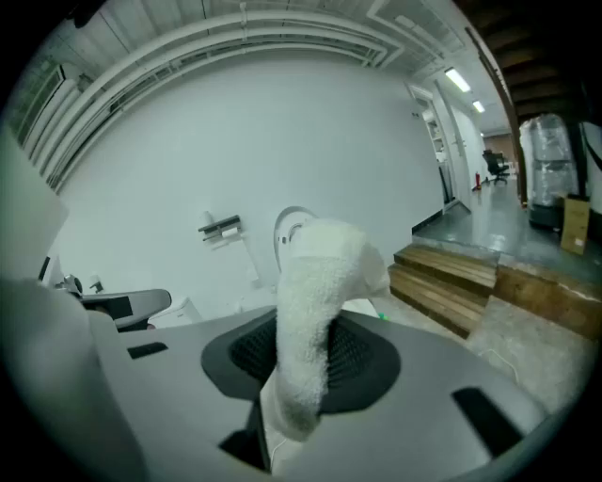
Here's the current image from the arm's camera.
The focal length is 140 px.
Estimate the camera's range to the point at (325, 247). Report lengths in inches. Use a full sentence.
The camera sees the point at (325, 247) at a depth of 3.5 in.
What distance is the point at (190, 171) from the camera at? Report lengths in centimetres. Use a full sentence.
The distance from the camera to the point at (190, 171) is 83.7 cm.
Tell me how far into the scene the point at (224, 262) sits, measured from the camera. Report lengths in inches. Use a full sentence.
Along the camera's viewing axis, the point at (224, 262) is 38.9 in out.
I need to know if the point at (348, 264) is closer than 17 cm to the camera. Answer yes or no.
Yes
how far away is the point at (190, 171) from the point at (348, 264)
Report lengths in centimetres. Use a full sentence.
A straight line from the point at (348, 264) to the point at (190, 171) would be 124.2 cm long.
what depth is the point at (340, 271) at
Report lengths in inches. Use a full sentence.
The distance from the camera to the point at (340, 271) is 3.4 in.
